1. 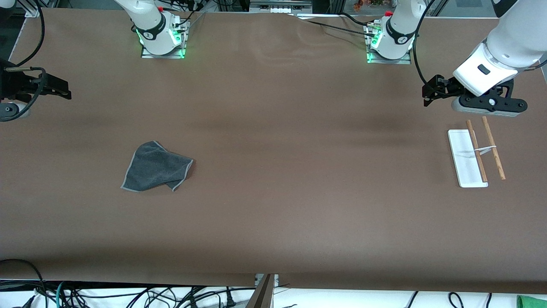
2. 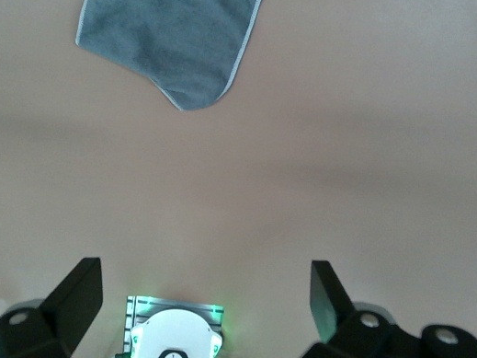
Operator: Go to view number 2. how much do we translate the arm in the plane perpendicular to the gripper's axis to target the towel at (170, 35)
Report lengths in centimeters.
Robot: left by 8.0 centimeters / up by 17.1 centimeters
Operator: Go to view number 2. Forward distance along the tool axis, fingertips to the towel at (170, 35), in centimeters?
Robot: 39.7 centimeters
